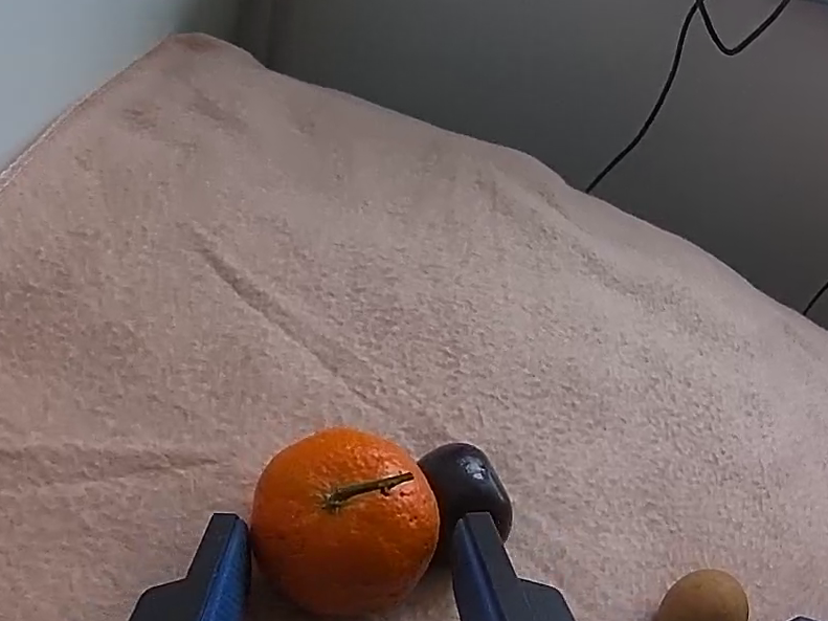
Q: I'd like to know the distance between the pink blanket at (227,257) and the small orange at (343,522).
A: Around 9.5 centimetres, point to point.
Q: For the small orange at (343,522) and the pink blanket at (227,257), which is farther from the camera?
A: The pink blanket is the farther one.
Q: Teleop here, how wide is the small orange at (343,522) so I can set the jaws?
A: Just about 3.5 centimetres.
